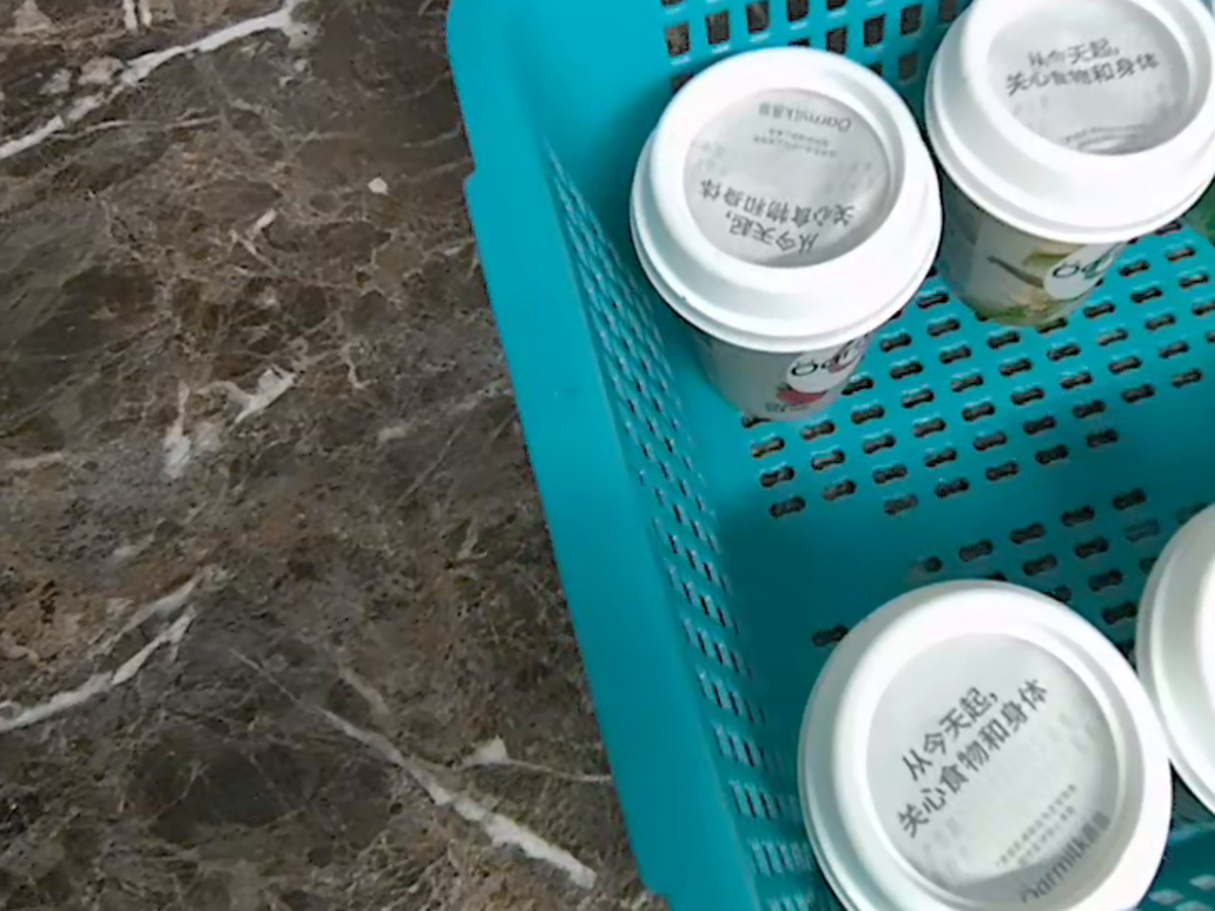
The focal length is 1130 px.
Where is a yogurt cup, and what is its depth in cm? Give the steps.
Location: (787, 179)
Opposite edges: (701, 72), (868, 340)
Apparent span = sqrt((868 - 701)**2 + (340 - 72)**2) = 316 px
Actual span ~ 7.2 cm
Distance from the camera = focal length * actual span / apparent span = 1130 * 7.2 / 316 = 25.7 cm
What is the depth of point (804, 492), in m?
0.316
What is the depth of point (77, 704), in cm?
30.3
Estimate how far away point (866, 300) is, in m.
0.253
